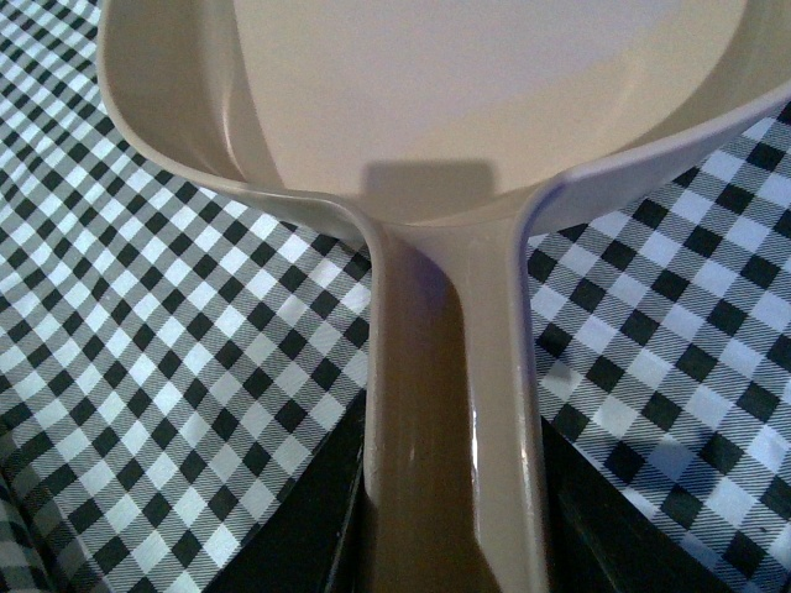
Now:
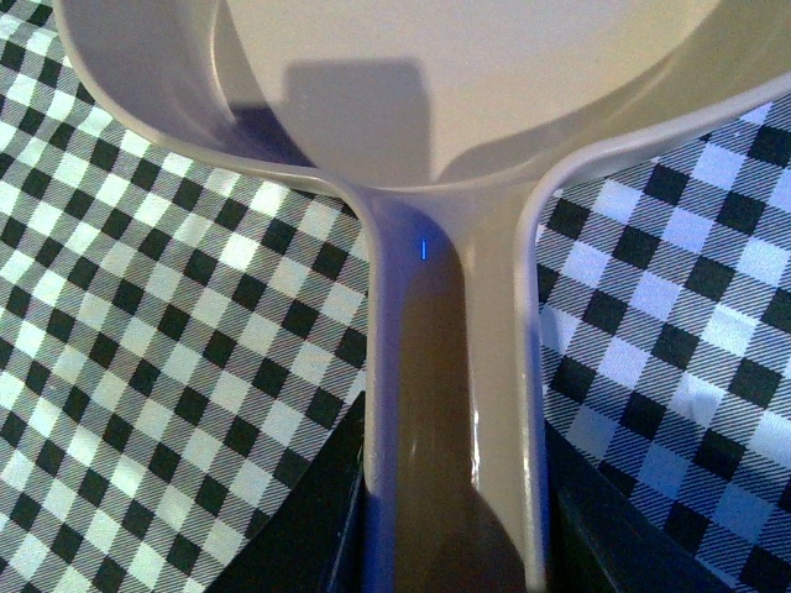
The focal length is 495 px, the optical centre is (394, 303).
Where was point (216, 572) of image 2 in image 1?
[184, 449]
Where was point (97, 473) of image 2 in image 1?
[120, 364]
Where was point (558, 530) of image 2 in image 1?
on the gripper
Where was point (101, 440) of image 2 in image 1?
[131, 341]
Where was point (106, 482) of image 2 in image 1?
[125, 371]
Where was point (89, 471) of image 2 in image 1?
[115, 361]
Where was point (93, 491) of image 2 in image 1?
[114, 376]
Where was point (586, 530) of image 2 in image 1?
on the gripper
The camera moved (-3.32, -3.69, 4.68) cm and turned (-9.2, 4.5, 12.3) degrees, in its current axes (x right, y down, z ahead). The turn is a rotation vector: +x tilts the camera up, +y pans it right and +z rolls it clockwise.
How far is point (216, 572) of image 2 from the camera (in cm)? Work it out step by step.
Same point in image 1: (184, 449)
Lens distortion: small
Corrected for the turn = (184, 449) rotated by (9.2, -4.5, -12.3) degrees = (174, 414)
Shift in y = 414 - 572 = -158 px
Pixels from centre = 414 - 303 = 111 px
Depth = (focal length · move down - pixels from centre · move ahead) / shift = (495 · (-3.69) - 111 · 4.68) / (-158) = (-1826.55 - 519.48) / (-158) = -2346.03 / (-158) = 14.8 cm
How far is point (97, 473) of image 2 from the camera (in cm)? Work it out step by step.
Same point in image 1: (120, 364)
Lens distortion: small
Corrected for the turn = (120, 364) rotated by (9.2, -4.5, -12.3) degrees = (84, 349)
Shift in y = 349 - 473 = -124 px
Pixels from centre = 349 - 303 = 46 px
Depth = (focal length · move down - pixels from centre · move ahead) / shift = (495 · (-3.69) - 46 · 4.68) / (-124) = (-1826.55 - 215.28) / (-124) = -2041.83 / (-124) = 16.5 cm
